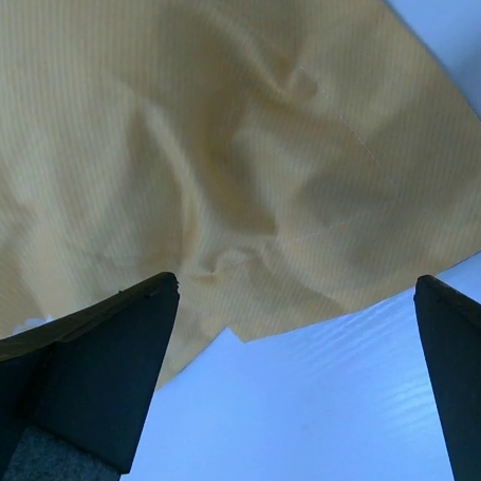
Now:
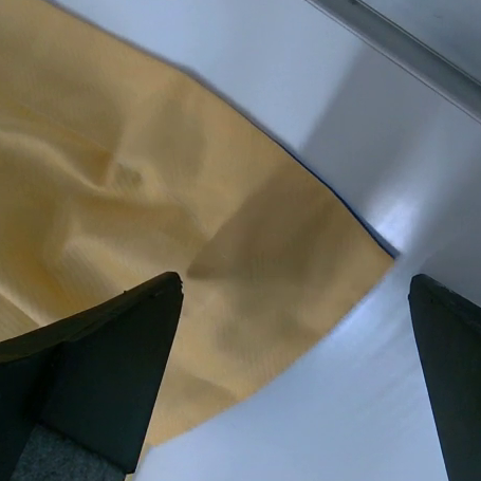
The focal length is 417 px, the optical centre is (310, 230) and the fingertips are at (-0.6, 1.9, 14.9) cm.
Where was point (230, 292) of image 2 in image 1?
[382, 211]
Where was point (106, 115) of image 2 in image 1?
[291, 22]
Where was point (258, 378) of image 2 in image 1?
[373, 296]
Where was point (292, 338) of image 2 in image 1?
[417, 266]
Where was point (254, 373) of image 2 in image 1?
[371, 290]
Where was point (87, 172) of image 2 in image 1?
[272, 72]
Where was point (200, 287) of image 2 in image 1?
[353, 200]
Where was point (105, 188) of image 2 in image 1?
[285, 91]
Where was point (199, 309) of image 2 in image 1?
[341, 222]
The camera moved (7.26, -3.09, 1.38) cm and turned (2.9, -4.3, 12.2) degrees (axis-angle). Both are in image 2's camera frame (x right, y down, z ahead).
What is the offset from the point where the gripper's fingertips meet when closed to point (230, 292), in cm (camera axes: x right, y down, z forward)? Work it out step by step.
In image 1: (382, 211)
Lens distortion: small
With the camera's turn undone = (382, 211) rotated by (-2.9, 4.3, -12.2) degrees = (411, 214)
Shift in x = 411 - 230 = 181 px
Pixels from centre = 411 - 310 = 101 px
Depth = (focal length * move right - pixels from centre * move ahead) / shift = (417 * 7.26 - 101 * 1.38) / 181 = (3027.42 - 139.38) / 181 = 2888.04 / 181 = 16.0 cm
Right of the camera = (x - centre x) * depth / focal length = (230 - 310) * 16.0 / 417 = -3.1 cm
Down from the camera = (y - centre y) * depth / focal length = (292 - 230) * 16.0 / 417 = 2.4 cm
From the fingertips = (right, down, depth) - fingertips = (-3.1, 2.4, 16.0) - (-0.6, 1.9, 14.9) = (-2.5, 0.5, 1.1) cm
Between the fingers? maybe
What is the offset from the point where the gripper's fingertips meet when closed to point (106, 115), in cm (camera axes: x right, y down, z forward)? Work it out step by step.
In image 1: (291, 22)
Lens distortion: small
With the camera's turn undone = (291, 22) rotated by (-2.9, 4.3, -12.2) degrees = (282, 54)
Shift in x = 282 - 106 = 176 px
Pixels from centre = 282 - 310 = -28 px
Depth = (focal length * move right - pixels from centre * move ahead) / shift = (417 * 7.26 - (-28) * 1.38) / 176 = (3027.42 - (-38.64)) / 176 = 3066.06 / 176 = 17.4 cm
Right of the camera = (x - centre x) * depth / focal length = (106 - 310) * 17.4 / 417 = -8.5 cm
Down from the camera = (y - centre y) * depth / focal length = (115 - 230) * 17.4 / 417 = -4.8 cm
From the fingertips = (right, down, depth) - fingertips = (-8.5, -4.8, 17.4) - (-0.6, 1.9, 14.9) = (-7.9, -6.7, 2.5) cm
Between the fingers? no
